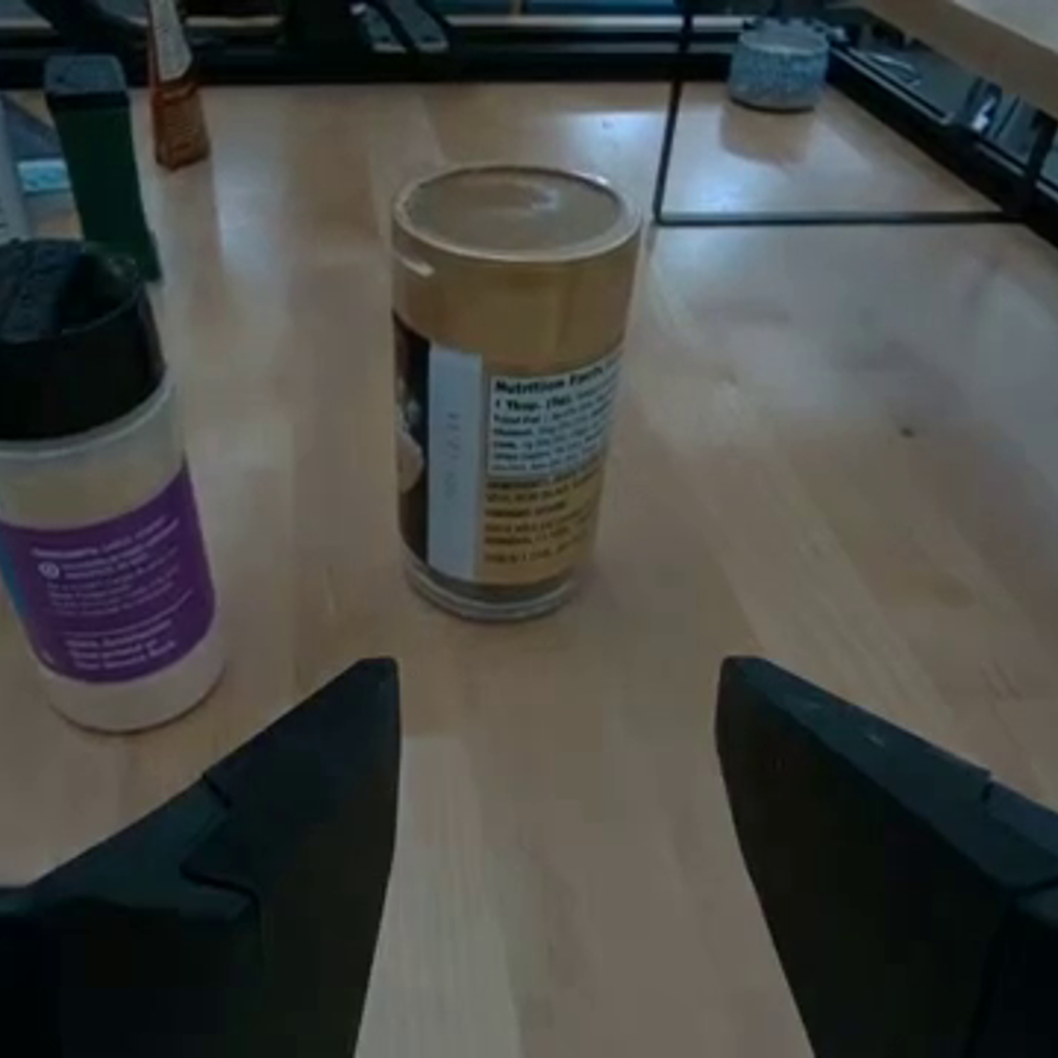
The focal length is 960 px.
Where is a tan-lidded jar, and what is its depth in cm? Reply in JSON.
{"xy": [515, 389], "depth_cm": 22.4}
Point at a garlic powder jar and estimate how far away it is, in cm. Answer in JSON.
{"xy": [72, 480], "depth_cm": 18.5}
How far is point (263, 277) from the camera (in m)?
0.435
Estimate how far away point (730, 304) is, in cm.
43.0
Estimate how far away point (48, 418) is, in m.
0.178
